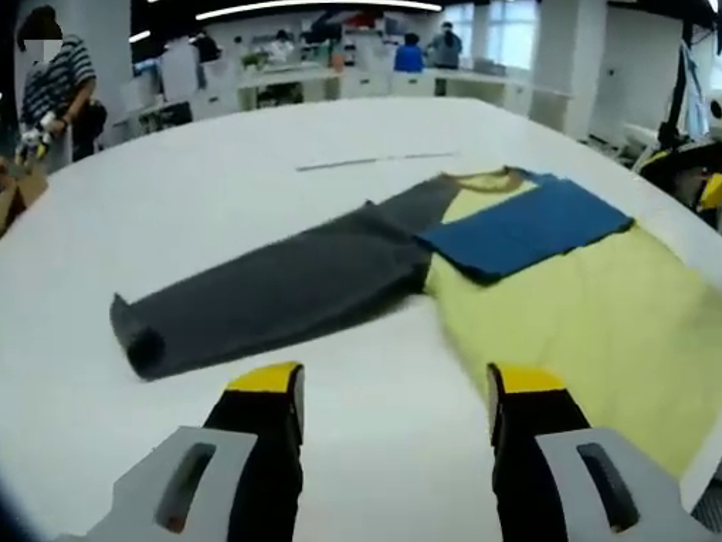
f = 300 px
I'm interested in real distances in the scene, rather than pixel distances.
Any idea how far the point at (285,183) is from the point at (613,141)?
~474.4 centimetres

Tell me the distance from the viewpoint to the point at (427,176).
Close to 40.7 centimetres.

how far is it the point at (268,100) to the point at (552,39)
421.8 centimetres

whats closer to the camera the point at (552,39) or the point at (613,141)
The point at (552,39) is the nearer one.

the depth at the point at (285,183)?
Estimated at 40.1 centimetres.

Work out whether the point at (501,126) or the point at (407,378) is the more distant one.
Probably the point at (501,126).

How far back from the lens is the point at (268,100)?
That's 390.8 centimetres.

